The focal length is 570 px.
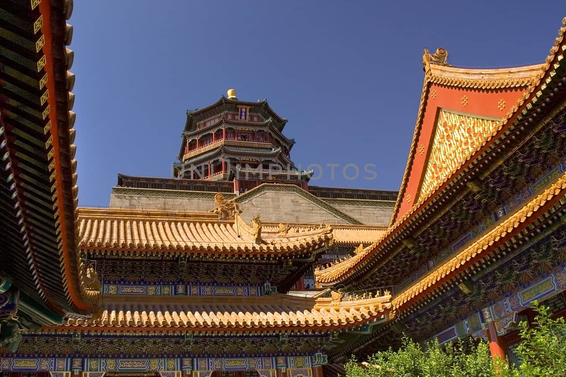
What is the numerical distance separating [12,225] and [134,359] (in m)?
8.25

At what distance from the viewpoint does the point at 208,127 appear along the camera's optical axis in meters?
49.8

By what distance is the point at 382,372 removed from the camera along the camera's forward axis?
10269 mm

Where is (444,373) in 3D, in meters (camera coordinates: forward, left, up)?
(9.19, -2.57, -2.96)

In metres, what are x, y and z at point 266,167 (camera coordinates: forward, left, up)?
(48.42, 1.43, 1.81)

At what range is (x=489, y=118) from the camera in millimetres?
15001

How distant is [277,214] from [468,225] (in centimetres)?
2776

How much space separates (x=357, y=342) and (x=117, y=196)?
1195 inches

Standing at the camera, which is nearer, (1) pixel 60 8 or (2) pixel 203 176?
(1) pixel 60 8

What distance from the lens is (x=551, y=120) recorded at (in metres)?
11.1

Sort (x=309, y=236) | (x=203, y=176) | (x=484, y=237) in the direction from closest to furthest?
(x=484, y=237) < (x=309, y=236) < (x=203, y=176)

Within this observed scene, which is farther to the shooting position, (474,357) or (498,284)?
(498,284)

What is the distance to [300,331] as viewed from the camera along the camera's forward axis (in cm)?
1366

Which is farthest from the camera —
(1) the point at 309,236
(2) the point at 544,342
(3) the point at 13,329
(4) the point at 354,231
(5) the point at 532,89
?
(4) the point at 354,231

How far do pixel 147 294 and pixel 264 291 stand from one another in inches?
124

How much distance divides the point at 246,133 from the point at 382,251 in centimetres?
3460

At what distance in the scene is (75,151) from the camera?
5278 mm

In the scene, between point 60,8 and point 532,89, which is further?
point 532,89

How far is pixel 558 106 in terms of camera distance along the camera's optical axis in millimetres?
10848

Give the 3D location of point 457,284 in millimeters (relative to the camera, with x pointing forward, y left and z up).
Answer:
(12687, -3852, -2117)

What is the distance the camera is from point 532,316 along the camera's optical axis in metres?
12.8

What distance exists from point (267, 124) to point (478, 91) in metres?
35.8

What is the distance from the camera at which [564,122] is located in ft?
36.5
